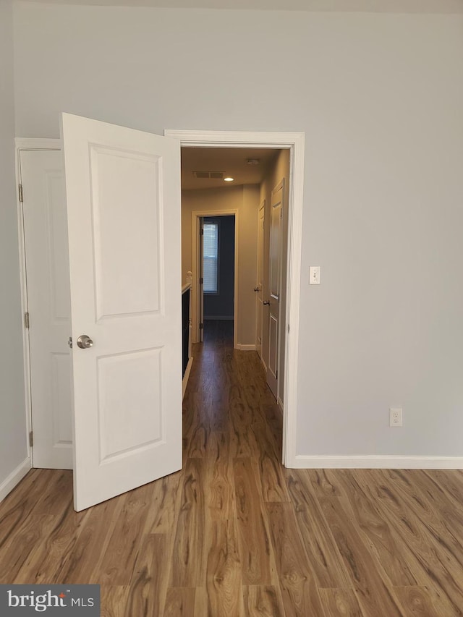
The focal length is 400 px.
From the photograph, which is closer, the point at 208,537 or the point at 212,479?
the point at 208,537

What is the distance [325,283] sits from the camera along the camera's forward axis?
8.39 ft

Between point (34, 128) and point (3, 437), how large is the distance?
5.96ft

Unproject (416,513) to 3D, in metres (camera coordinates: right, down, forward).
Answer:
(1.01, 1.12, 2.18)

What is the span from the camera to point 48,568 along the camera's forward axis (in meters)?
1.73

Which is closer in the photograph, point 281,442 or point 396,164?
point 396,164

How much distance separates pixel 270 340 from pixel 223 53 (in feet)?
9.74

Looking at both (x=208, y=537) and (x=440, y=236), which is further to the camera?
(x=440, y=236)

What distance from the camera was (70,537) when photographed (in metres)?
1.94

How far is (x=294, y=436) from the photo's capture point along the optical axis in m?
2.63

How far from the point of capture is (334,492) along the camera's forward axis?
2.36 metres

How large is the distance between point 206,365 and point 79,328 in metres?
3.32

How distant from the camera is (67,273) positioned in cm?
222

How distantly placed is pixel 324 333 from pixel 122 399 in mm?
1315

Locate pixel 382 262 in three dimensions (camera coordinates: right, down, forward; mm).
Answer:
(965, -292, 2555)

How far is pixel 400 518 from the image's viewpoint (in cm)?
214

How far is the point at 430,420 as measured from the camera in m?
2.66

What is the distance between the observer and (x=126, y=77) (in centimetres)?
237

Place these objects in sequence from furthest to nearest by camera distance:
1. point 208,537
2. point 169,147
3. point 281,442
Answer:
1. point 281,442
2. point 169,147
3. point 208,537

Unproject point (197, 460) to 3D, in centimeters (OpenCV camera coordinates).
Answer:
(-23, 104, 273)

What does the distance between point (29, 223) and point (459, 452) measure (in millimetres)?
3148

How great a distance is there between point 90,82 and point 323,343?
2.13 metres

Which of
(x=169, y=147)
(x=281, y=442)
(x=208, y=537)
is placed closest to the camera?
(x=208, y=537)
